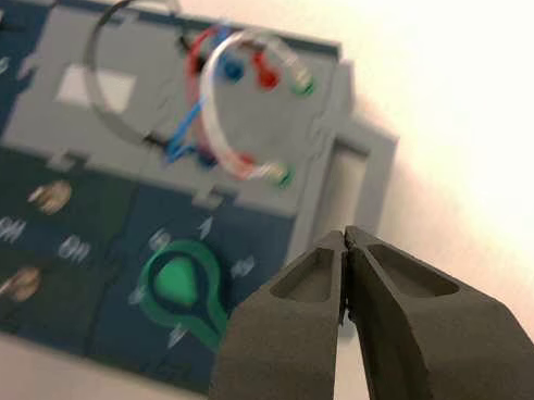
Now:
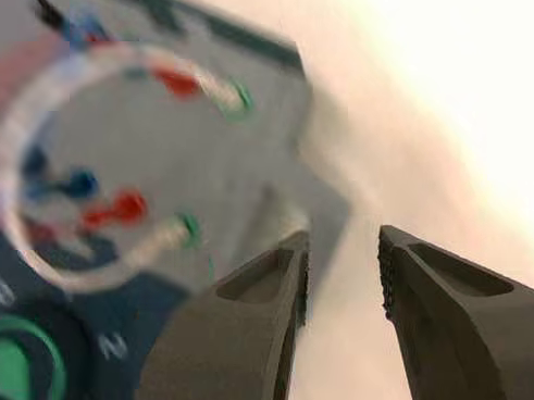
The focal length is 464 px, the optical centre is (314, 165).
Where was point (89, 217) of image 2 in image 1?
[221, 174]
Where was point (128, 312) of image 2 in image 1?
[251, 238]
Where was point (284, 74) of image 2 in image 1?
[335, 64]
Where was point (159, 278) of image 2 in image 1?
[270, 213]
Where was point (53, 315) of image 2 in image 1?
[200, 247]
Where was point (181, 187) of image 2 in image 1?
[277, 146]
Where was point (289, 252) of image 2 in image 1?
on the gripper
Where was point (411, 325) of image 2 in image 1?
on the gripper
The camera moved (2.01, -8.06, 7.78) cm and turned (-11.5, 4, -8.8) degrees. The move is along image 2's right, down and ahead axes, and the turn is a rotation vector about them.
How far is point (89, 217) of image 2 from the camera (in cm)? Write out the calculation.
Match in image 1: (221, 174)
Lens distortion: small
With the camera's turn undone = (221, 174) rotated by (11.5, -4, 8.8) degrees = (192, 62)
Disparity in y = 62 − 217 = -155 px
Pixels from centre = 62 − 165 = -103 px
Depth = (focal length × move down − pixels from centre × move ahead) ÷ disparity = (464 × (-8.06) − (-103) × 7.78) ÷ (-155) = (-3739.84 − (-801.34)) ÷ (-155) = -2938.5 ÷ (-155) = 19.0 cm
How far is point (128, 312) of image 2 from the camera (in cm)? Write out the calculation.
Match in image 1: (251, 238)
Lens distortion: small
With the camera's turn undone = (251, 238) rotated by (11.5, -4, 8.8) degrees = (215, 132)
Disparity in y = 132 − 312 = -180 px
Pixels from centre = 132 − 165 = -33 px
Depth = (focal length × move down − pixels from centre × move ahead) ÷ disparity = (464 × (-8.06) − (-33) × 7.78) ÷ (-180) = (-3739.84 − (-256.74)) ÷ (-180) = -3483.1 ÷ (-180) = 19.4 cm
